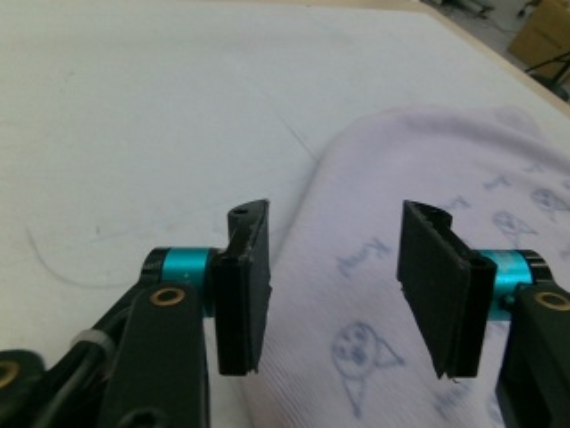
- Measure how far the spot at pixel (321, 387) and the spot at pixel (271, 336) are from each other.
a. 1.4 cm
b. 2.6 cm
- b. 2.6 cm
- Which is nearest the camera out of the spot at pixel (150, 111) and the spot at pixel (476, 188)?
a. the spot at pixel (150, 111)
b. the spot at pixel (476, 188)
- a. the spot at pixel (150, 111)
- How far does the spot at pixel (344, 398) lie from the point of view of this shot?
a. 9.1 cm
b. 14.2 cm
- b. 14.2 cm
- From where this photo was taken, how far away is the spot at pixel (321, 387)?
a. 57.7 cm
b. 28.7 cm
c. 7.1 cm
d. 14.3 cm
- d. 14.3 cm
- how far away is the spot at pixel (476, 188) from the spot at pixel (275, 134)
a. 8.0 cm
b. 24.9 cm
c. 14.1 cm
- c. 14.1 cm
